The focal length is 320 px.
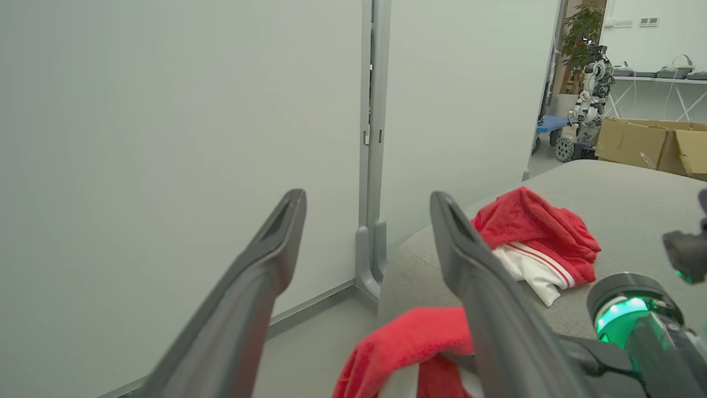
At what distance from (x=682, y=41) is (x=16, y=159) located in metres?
4.133

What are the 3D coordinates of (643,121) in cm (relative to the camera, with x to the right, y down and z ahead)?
(168.4, -44.8, 170.5)

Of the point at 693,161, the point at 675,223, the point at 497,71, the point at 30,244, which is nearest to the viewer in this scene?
the point at 30,244

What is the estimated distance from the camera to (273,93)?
23.63 inches

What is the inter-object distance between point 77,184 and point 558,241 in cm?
71.5

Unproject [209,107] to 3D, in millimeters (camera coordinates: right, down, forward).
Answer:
(-249, -159, 537)

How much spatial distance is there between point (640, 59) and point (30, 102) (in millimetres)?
4150

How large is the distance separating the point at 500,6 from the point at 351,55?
62.8 cm

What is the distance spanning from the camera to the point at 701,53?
7.706ft

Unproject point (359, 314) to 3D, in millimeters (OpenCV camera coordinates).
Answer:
(20, 321, 885)

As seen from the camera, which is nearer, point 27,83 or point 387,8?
point 27,83

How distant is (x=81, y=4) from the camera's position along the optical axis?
0.388 metres

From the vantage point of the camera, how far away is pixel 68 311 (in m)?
0.494

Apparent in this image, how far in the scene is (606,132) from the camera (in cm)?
182.1

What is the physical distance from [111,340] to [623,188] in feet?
3.925

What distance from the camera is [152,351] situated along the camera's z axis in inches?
23.75

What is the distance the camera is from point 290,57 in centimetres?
59.9

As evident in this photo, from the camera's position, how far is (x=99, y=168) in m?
0.464

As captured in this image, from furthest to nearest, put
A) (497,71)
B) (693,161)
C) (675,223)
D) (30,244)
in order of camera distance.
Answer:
1. (693,161)
2. (497,71)
3. (675,223)
4. (30,244)

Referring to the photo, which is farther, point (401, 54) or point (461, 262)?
point (401, 54)

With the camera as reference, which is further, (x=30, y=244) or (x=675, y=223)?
(x=675, y=223)

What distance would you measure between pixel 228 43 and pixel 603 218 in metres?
0.790

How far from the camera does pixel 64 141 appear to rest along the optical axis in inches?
16.84
